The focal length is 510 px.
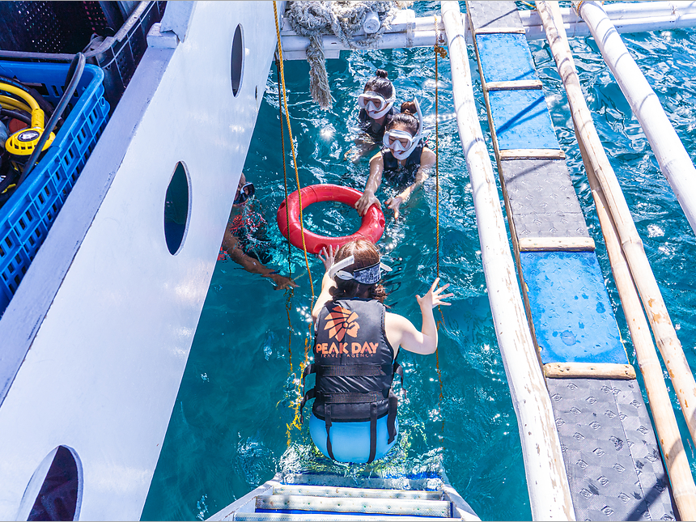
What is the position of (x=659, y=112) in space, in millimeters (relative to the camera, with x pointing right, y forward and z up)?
(1856, 3036, 886)

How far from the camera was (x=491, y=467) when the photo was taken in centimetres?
378

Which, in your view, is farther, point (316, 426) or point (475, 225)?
point (475, 225)

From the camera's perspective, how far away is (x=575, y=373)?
3.05m

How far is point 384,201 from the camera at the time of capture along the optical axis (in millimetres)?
5373

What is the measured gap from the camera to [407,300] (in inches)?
188

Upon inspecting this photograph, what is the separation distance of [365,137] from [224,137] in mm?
2174

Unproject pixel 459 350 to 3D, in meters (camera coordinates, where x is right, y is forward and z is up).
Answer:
(0.95, 4.35, -0.76)

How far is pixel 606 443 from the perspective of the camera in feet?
9.08

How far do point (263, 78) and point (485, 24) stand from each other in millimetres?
2607

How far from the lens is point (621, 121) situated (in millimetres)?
6300

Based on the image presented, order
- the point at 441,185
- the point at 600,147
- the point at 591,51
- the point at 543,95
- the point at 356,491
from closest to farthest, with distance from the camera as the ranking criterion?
the point at 356,491, the point at 600,147, the point at 543,95, the point at 441,185, the point at 591,51

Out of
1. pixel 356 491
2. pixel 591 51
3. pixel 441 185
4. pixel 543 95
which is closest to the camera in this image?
pixel 356 491

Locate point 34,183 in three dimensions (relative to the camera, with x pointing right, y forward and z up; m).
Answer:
(-1.29, 2.12, 0.32)

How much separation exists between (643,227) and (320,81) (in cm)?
389

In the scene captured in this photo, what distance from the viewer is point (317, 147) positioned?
6.02 meters

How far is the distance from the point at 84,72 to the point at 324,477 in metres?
2.77

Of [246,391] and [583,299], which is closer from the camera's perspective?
[583,299]

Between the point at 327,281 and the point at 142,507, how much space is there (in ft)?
5.76

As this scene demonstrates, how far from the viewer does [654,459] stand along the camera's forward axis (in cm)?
269

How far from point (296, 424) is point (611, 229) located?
2.68 meters

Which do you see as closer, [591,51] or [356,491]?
[356,491]

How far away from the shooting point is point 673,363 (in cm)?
268
